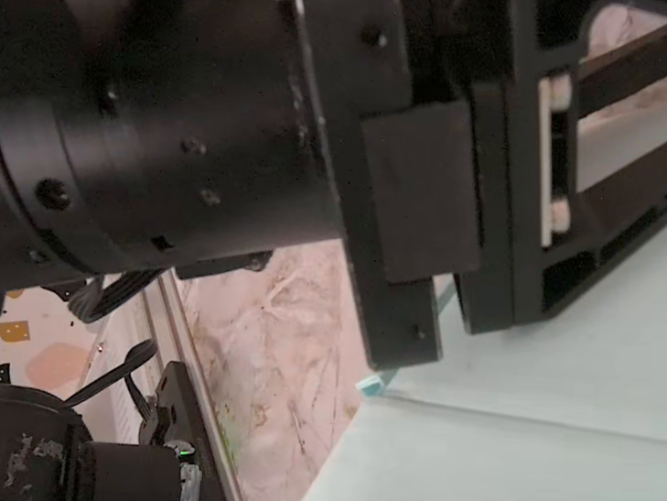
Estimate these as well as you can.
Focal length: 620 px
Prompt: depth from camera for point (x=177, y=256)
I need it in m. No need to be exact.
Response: 0.13

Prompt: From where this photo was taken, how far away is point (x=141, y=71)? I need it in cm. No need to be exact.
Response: 11

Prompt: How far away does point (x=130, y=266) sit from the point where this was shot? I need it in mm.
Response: 130

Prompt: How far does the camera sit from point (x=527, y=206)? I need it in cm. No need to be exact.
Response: 10

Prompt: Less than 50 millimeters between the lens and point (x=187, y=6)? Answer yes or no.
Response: no

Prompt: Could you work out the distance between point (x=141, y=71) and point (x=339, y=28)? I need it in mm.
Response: 44

